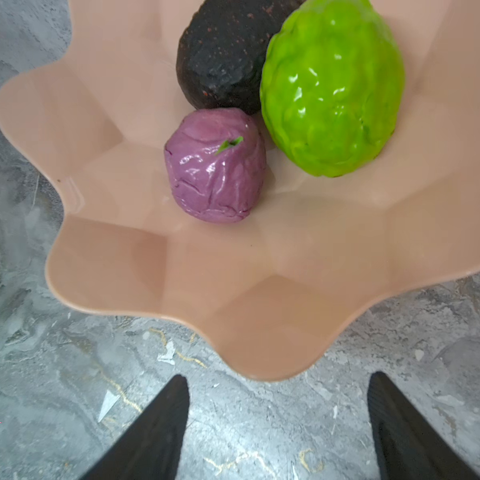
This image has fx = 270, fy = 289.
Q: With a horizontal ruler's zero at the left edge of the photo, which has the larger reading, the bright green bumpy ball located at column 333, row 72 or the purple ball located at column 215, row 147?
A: the bright green bumpy ball
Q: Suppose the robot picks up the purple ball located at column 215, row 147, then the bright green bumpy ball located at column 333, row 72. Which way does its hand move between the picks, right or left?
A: right
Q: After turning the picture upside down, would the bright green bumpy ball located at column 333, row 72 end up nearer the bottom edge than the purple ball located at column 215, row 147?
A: yes
